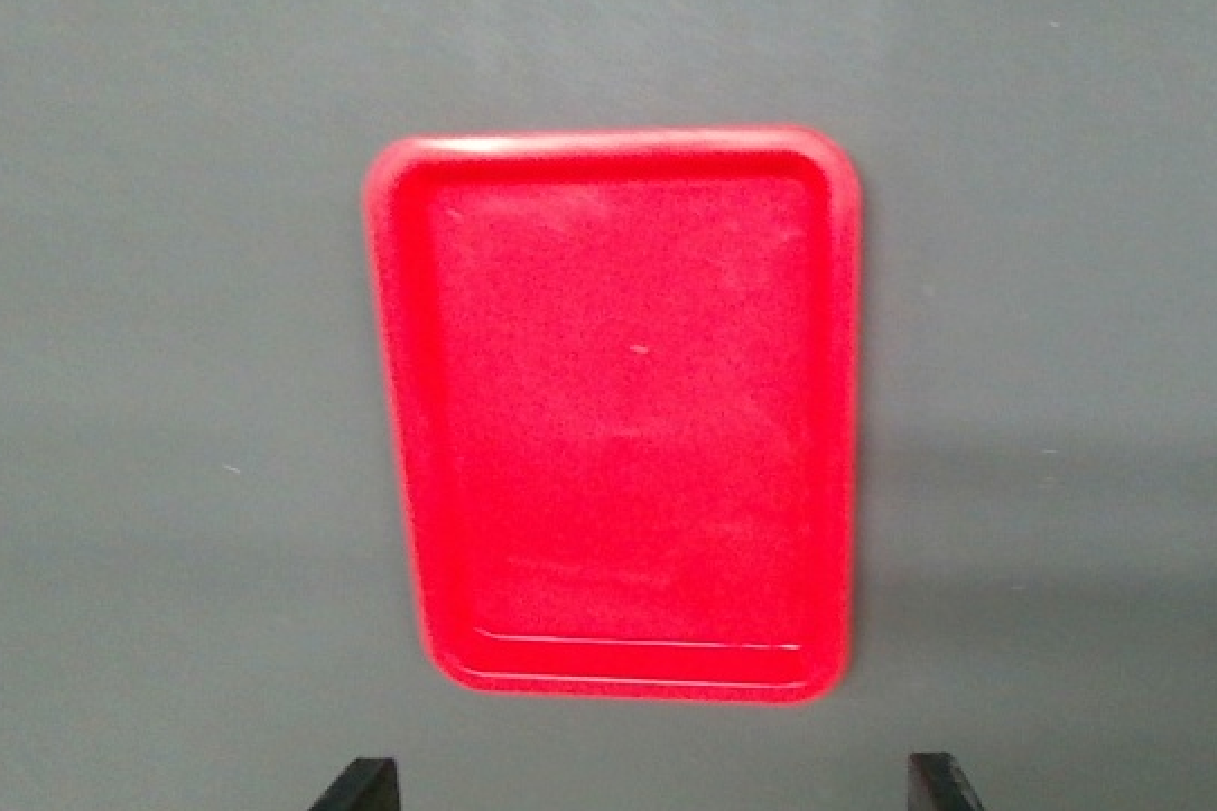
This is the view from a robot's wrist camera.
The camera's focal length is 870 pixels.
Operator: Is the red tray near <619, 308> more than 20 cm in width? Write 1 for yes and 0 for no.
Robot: 1
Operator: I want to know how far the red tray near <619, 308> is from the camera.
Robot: About 49.7 cm
